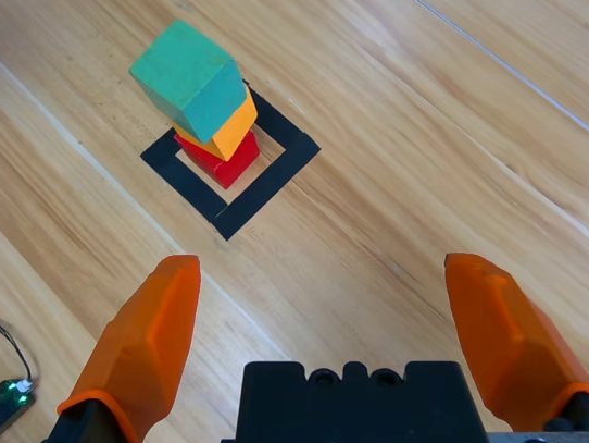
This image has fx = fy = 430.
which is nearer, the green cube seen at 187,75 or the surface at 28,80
green cube seen at 187,75
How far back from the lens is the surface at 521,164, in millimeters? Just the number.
323
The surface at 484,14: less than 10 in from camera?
No
